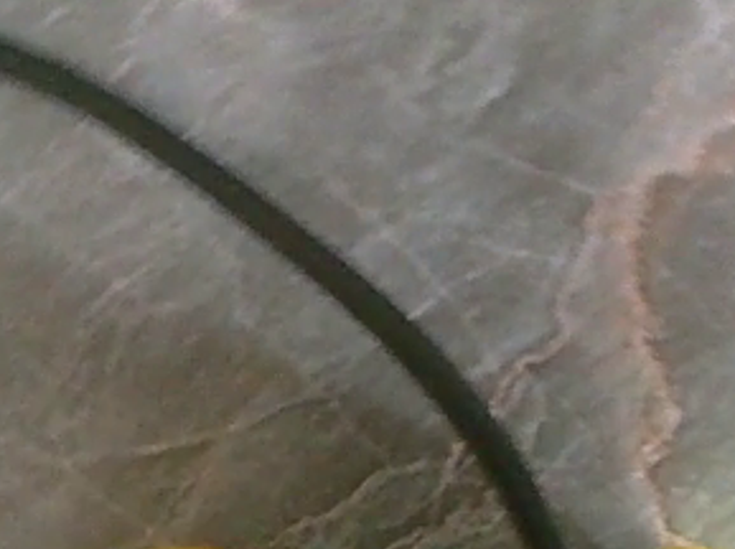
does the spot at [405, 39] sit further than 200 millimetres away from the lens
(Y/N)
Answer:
N
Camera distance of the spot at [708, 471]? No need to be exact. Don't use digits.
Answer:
ninety-one millimetres
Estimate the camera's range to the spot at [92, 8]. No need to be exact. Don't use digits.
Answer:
eighty-seven millimetres
